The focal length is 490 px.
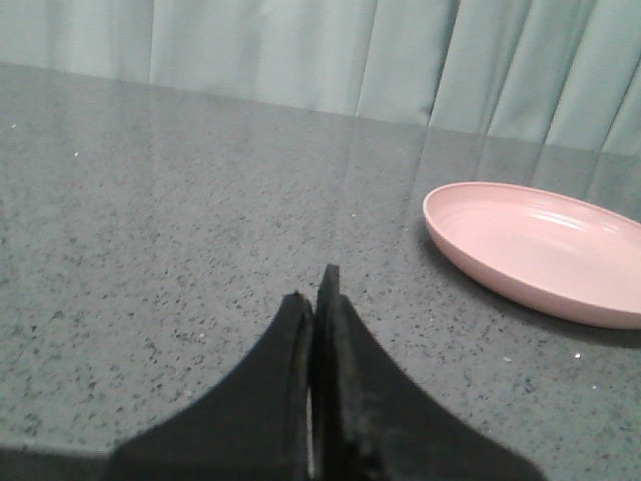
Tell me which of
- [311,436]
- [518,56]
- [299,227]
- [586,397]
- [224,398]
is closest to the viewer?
[224,398]

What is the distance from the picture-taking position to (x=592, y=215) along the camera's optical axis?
42.5 cm

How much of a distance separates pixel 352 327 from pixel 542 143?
2.567 ft

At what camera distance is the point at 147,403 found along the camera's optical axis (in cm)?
20.1

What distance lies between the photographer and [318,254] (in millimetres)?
336

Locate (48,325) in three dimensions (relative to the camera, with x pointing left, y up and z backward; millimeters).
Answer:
(129, -51, -234)

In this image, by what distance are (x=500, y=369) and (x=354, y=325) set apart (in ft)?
0.61

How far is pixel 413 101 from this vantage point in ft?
2.48

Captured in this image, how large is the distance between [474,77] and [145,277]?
613 millimetres

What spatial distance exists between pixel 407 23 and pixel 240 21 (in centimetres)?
23.8

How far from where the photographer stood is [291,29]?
713mm

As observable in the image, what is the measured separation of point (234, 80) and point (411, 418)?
735mm

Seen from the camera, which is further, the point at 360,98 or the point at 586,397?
the point at 360,98

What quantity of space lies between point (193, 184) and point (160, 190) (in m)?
0.03

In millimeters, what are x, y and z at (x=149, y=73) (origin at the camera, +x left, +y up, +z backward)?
(257, 217, -741)

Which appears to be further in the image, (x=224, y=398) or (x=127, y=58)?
(x=127, y=58)

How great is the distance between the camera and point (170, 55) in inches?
28.70

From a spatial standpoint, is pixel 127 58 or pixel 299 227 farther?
pixel 127 58

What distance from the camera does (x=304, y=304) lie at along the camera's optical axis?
110 millimetres

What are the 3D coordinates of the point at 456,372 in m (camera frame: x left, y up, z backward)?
(-0.067, -0.076, -0.245)

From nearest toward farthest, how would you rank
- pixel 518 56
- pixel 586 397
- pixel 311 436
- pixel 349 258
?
pixel 311 436 → pixel 586 397 → pixel 349 258 → pixel 518 56

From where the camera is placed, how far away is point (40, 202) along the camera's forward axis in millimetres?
348

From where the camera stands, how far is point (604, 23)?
27.92 inches
